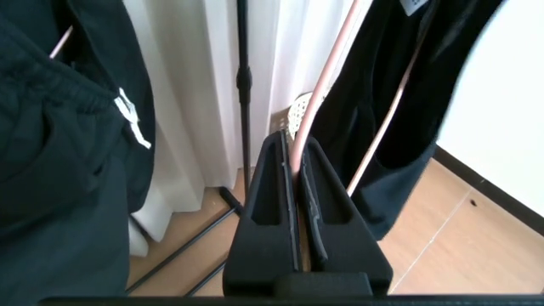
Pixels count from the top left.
Camera-to-surface at (120, 79) range? Answer: 40.7 cm
Camera-to-surface at (466, 218) range? Answer: 131.6 cm
Camera-to-surface at (530, 22) range? Answer: 93.5 cm
Camera-to-surface at (165, 196) range? Answer: 110.8 cm
Camera-to-surface at (186, 140) range? Answer: 94.4 cm
Camera-to-surface at (504, 239) range? Answer: 126.2 cm
Between the surface at (273, 99) and the surface at (120, 79), how far is it? Answer: 66.6 cm
